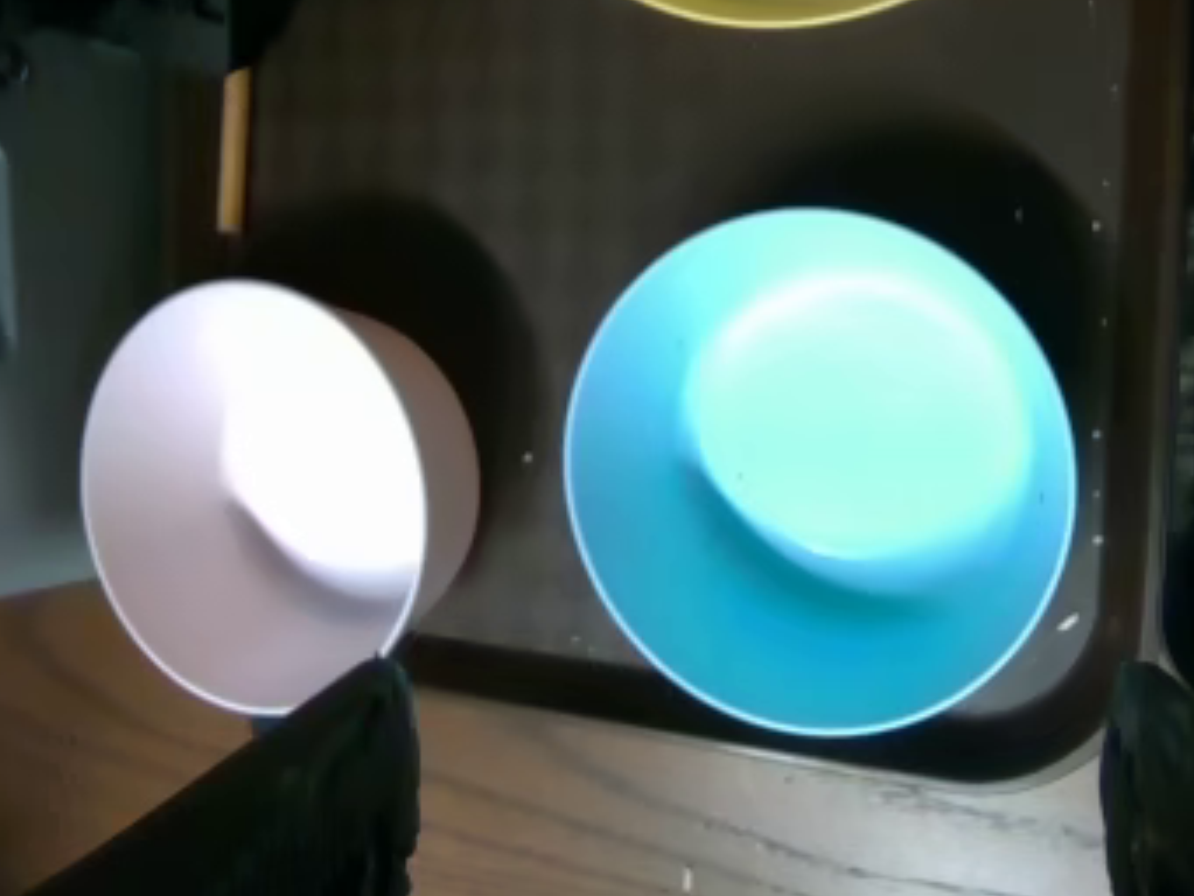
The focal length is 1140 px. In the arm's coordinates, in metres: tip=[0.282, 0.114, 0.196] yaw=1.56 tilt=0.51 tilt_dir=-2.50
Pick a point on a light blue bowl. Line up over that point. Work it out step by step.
Light blue bowl: at (821, 442)
Where the gripper would land: (1008, 469)
Gap right in the image: about -0.048 m
Gap up in the image: about 0.004 m
Image right, in the arm's axes = (cos(yaw), sin(yaw)) = (cos(1.56), sin(1.56)) = (0.011, 1.000)
Image up, in the arm's axes = (-sin(yaw), cos(yaw)) = (-1.000, 0.011)
Move = gap right * image right + gap up * image up = -0.048 * (0.011, 1.000) + 0.004 * (-1.000, 0.011) = (-0.005, -0.048) m
Target = tip + move = (0.282, 0.114) + (-0.005, -0.048) = (0.277, 0.066) m
Distance to move = sqrt((-0.005)^2 + (-0.048)^2) = 0.048 m
Lined up already (within 0.02 m)? 0.048 >= 0.02, so no
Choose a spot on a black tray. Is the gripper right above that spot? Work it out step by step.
Black tray: at (519, 127)
Where the gripper would land: (1008, 469)
Gap right in the image: about -0.139 m
Gap up in the image: about 0.093 m
Image right, in the arm's axes = (cos(yaw), sin(yaw)) = (cos(1.56), sin(1.56)) = (0.011, 1.000)
Image up, in the arm's axes = (-sin(yaw), cos(yaw)) = (-1.000, 0.011)
Move = gap right * image right + gap up * image up = -0.139 * (0.011, 1.000) + 0.093 * (-1.000, 0.011) = (-0.095, -0.138) m
Target = tip + move = (0.282, 0.114) + (-0.095, -0.138) = (0.187, -0.024) m
Distance to move = sqrt((-0.095)^2 + (-0.138)^2) = 0.168 m
Lined up (within 0.02 m)? 0.168 >= 0.02, so no
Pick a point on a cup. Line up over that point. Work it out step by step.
Cup: at (278, 453)
Where the gripper would land: (1008, 469)
Gap right in the image: about -0.228 m
Gap up in the image: about -0.006 m
Image right, in the arm's axes = (cos(yaw), sin(yaw)) = (cos(1.56), sin(1.56)) = (0.011, 1.000)
Image up, in the arm's axes = (-sin(yaw), cos(yaw)) = (-1.000, 0.011)
Move = gap right * image right + gap up * image up = -0.228 * (0.011, 1.000) + (-0.006) * (-1.000, 0.011) = (0.003, -0.228) m
Target = tip + move = (0.282, 0.114) + (0.003, -0.228) = (0.285, -0.114) m
Distance to move = sqrt(0.003^2 + (-0.228)^2) = 0.228 m
Lined up already (within 0.02 m)? 0.228 >= 0.02, so no
